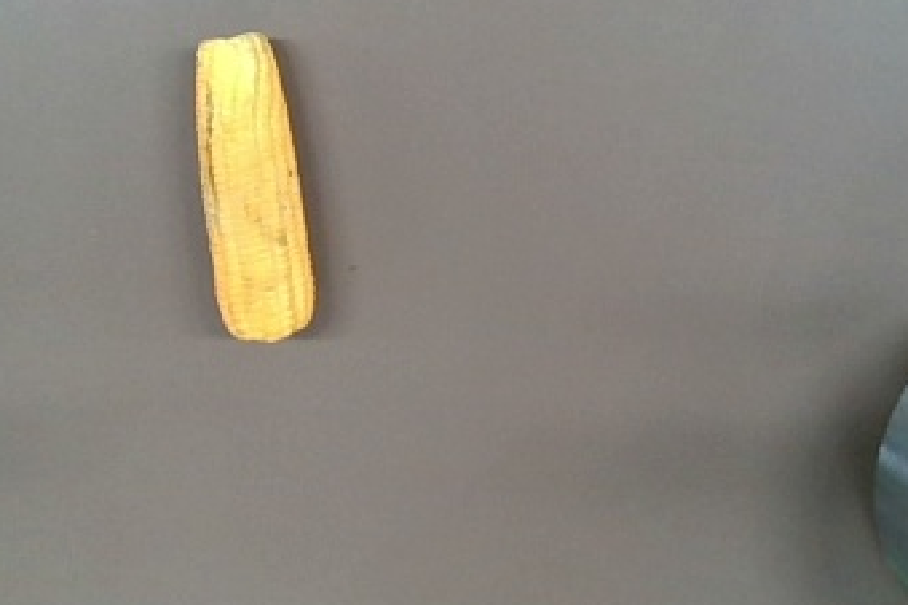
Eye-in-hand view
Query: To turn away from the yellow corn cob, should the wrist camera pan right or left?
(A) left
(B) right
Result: B
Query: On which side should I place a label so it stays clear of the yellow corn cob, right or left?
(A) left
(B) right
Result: B
